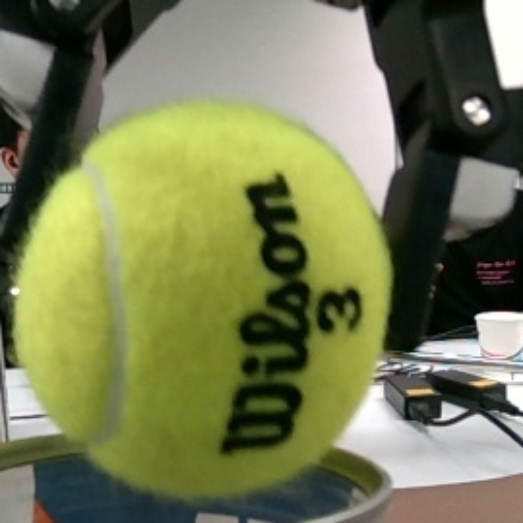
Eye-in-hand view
Does the ball stretch wider than 90 millimetres? Return a boolean. False
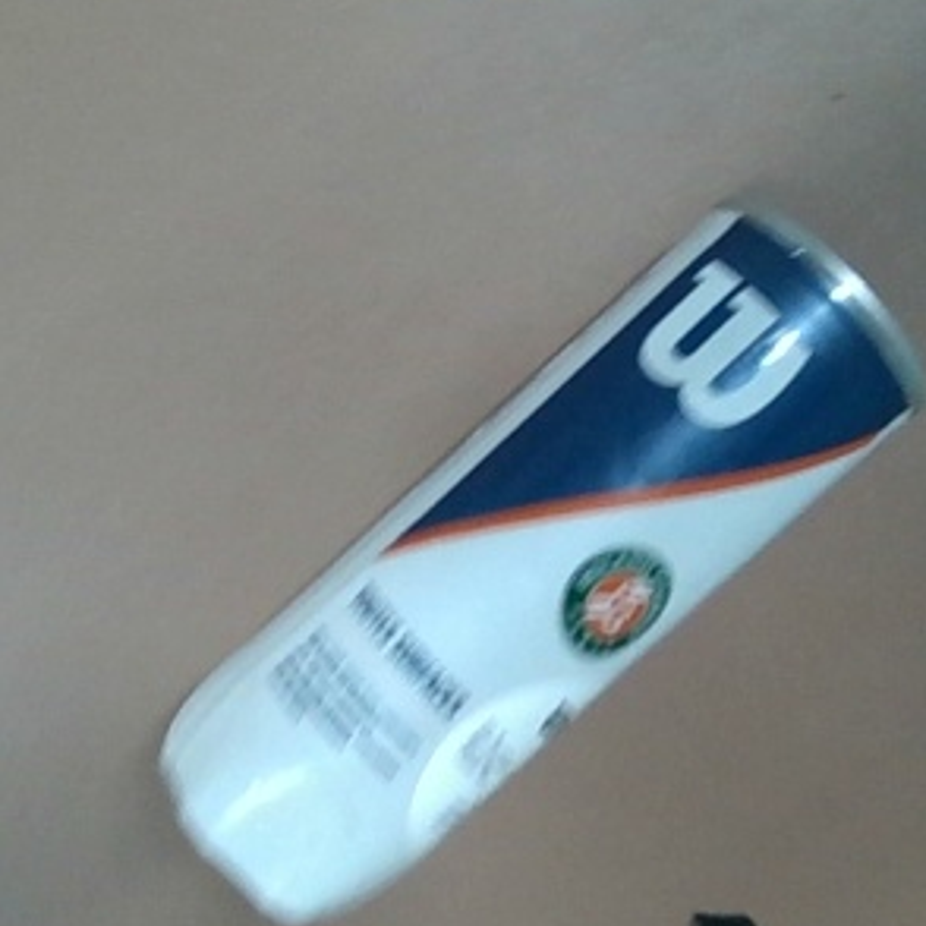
Does the can stretch wider than 100 millimetres? Return a boolean. False
